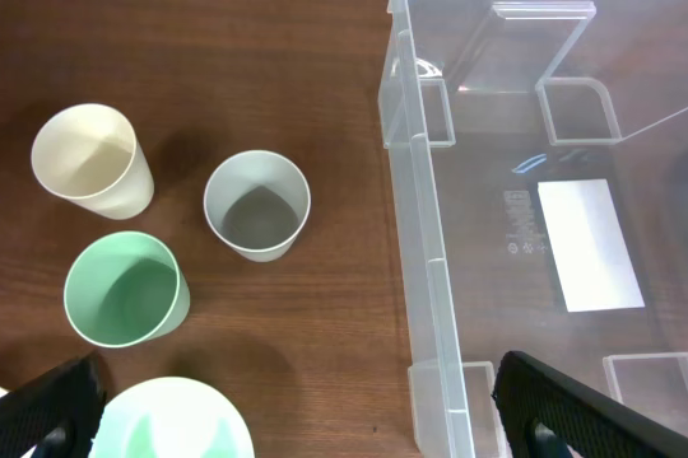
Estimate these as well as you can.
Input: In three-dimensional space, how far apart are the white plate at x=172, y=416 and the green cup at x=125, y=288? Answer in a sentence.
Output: The direct distance between the white plate at x=172, y=416 and the green cup at x=125, y=288 works out to 110 millimetres.
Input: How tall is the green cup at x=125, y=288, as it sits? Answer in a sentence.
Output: As it sits, the green cup at x=125, y=288 is 85 millimetres tall.
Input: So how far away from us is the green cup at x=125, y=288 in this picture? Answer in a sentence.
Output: From the lens, the green cup at x=125, y=288 is about 344 millimetres away.
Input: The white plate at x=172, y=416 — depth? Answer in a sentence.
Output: The estimated depth of the white plate at x=172, y=416 from the camera is 323 millimetres.
